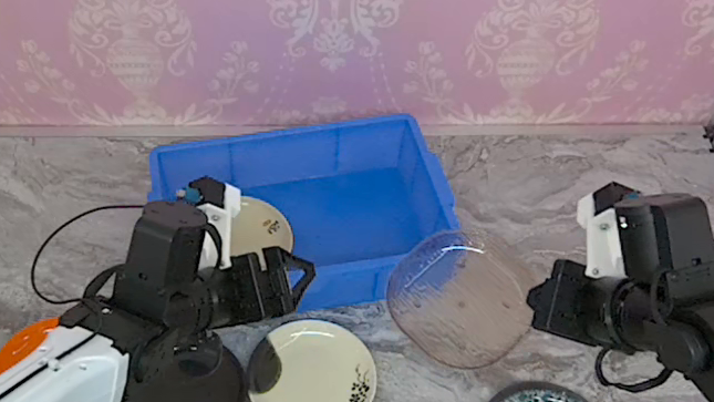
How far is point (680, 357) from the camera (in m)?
0.581
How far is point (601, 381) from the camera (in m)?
0.710
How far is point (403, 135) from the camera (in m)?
1.138
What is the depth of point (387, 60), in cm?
117.3
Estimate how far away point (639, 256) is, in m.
0.645
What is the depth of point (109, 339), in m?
0.626
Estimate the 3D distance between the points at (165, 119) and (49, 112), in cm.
17.6
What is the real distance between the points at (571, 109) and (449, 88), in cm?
19.9
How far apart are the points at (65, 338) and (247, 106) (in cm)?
68.0
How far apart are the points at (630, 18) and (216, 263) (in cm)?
70.2
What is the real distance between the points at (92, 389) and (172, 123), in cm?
71.9
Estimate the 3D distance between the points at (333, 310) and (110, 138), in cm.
44.4
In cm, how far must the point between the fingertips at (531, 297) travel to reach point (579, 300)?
10.8
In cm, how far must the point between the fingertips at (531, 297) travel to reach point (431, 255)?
11.0
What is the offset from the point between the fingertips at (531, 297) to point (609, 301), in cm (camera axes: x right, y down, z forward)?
2.3, -1.1, -14.1
